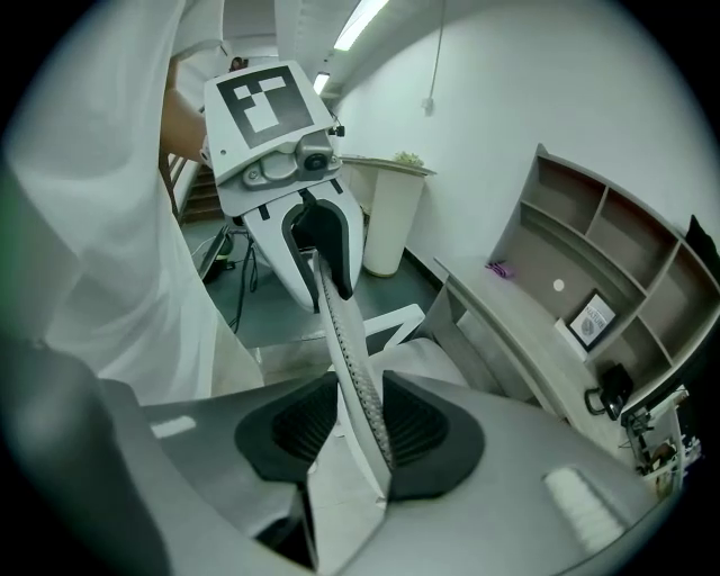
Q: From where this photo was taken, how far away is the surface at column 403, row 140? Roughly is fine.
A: 1270mm
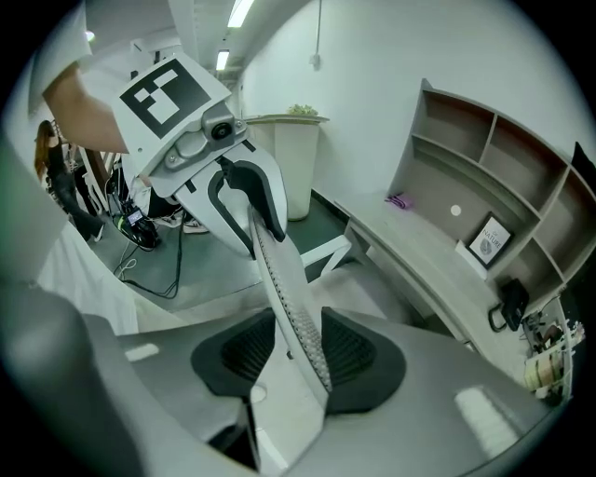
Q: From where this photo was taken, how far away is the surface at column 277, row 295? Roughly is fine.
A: 94mm
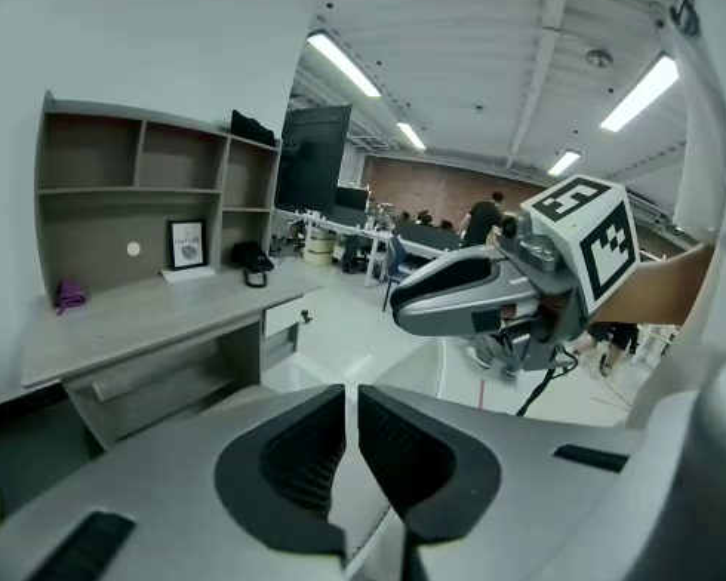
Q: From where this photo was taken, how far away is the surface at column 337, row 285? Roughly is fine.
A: 2927mm
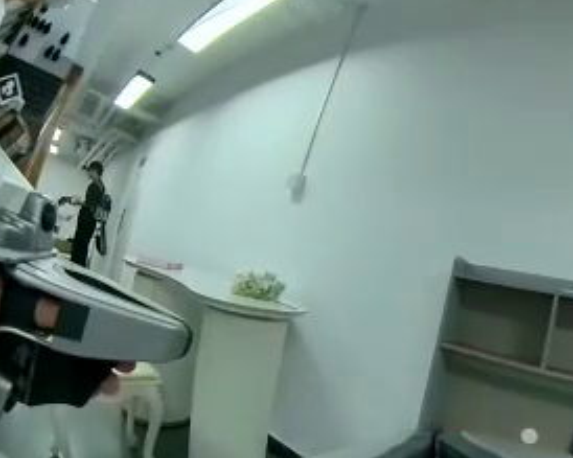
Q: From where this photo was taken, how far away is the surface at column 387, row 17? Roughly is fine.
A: 1682mm
